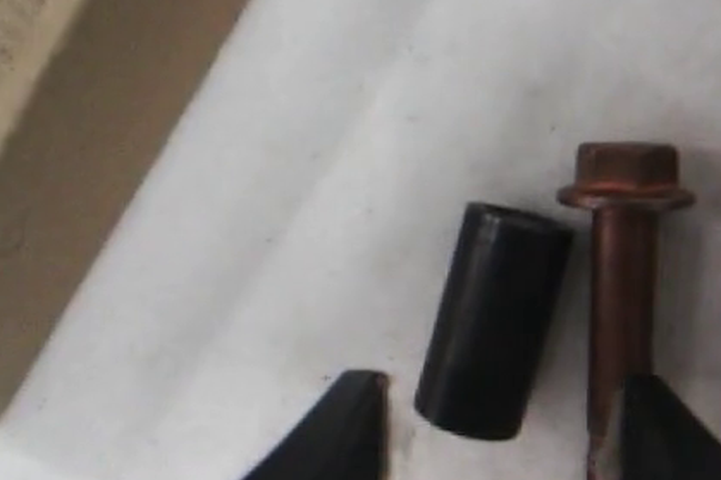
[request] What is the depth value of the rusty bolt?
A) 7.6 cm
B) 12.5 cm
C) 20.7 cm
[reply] B
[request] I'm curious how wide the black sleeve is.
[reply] 1.7 cm
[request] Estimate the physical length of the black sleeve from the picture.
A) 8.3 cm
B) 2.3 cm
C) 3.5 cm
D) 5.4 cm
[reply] C
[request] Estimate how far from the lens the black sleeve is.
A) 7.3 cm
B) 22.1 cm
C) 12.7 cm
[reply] C
